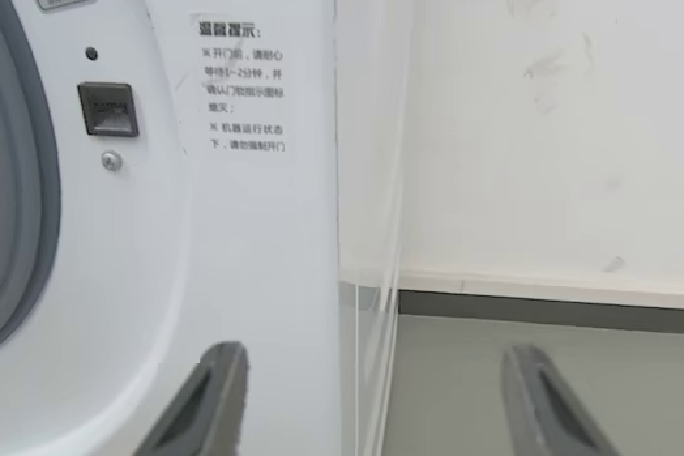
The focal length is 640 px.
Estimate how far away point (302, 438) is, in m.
0.340
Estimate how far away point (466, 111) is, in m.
0.827
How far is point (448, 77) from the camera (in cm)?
80.7
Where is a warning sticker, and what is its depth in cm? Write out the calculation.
Pixel: (242, 55)
Edges: (238, 18), (245, 157)
Size in the image = sqrt((245 - 238)^2 + (157 - 18)^2) = 139 px
True size ≈ 5.0 cm
Depth = focal length * true size / size in the image = 640 * 5.0 / 139 = 23.0 cm
